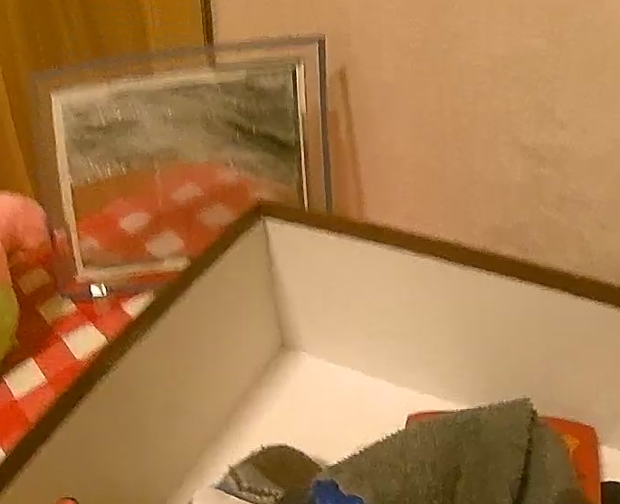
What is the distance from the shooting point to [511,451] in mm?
304

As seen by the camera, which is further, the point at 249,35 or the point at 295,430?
the point at 249,35

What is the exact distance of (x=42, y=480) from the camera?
0.27 metres

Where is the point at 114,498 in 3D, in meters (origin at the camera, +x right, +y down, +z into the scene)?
(-0.103, 0.120, 0.317)

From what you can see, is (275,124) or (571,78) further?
(275,124)

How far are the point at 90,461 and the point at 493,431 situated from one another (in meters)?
0.20

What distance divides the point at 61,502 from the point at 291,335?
200 millimetres

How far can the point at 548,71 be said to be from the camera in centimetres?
34.9

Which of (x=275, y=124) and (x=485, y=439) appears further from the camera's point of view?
(x=275, y=124)

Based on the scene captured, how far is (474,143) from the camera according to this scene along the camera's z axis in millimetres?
417

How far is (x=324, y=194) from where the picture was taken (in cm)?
48.9

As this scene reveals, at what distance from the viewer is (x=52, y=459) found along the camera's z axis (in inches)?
10.81

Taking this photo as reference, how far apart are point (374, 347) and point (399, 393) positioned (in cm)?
3.3

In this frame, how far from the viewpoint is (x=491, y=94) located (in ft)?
1.28

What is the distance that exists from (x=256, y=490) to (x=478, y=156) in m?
0.24

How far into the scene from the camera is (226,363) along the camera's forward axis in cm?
39.4

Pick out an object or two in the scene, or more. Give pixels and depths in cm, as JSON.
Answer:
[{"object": "grey cloth", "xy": [469, 489], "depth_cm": 29.2}, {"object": "box", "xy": [541, 294], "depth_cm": 32.3}]

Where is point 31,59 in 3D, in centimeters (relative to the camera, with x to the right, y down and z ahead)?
(-23.9, -16.5, 52.3)
